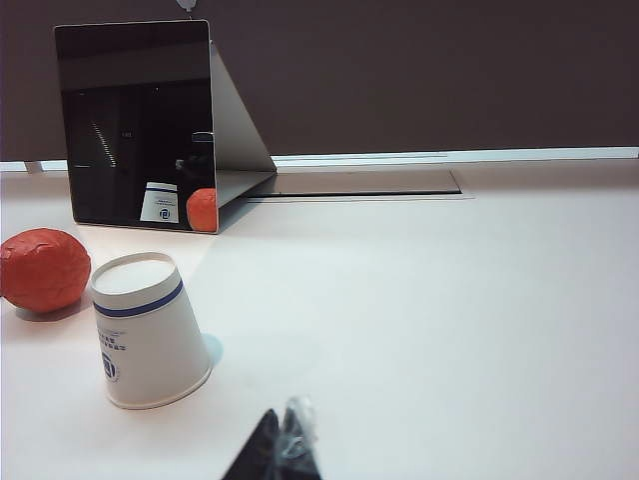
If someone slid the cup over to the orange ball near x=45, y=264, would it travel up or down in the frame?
up

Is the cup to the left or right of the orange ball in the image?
right

